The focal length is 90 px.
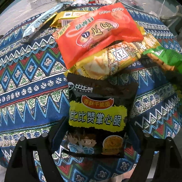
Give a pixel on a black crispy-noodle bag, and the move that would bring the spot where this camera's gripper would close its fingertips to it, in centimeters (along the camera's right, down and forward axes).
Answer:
(100,117), offset (0.3, -1.2, -4.4)

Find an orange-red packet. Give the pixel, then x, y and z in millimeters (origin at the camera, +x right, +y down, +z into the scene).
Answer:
(96, 33), at (7, -82, 103)

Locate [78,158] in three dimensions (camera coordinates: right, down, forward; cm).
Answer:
(-2.1, 10.2, 9.9)

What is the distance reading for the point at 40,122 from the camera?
114 mm

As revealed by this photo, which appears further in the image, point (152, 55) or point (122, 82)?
point (122, 82)

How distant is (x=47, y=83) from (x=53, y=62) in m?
0.039

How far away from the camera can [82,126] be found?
0.283 feet

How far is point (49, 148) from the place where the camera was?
0.186ft

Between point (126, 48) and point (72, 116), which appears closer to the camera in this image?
point (72, 116)

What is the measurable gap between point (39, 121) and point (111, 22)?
0.191 metres

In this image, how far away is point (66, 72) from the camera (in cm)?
12.0

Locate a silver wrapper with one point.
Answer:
(40, 25)

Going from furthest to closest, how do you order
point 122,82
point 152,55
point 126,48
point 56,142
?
point 122,82, point 126,48, point 152,55, point 56,142

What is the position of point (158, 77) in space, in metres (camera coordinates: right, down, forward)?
(0.152, -0.032, 0.148)

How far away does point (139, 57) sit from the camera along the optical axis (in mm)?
121

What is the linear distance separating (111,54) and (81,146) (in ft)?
0.422

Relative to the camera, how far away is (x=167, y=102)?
0.436 ft

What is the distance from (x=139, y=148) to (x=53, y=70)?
15.9 cm

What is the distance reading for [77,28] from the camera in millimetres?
115

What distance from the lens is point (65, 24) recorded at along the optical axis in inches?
5.33
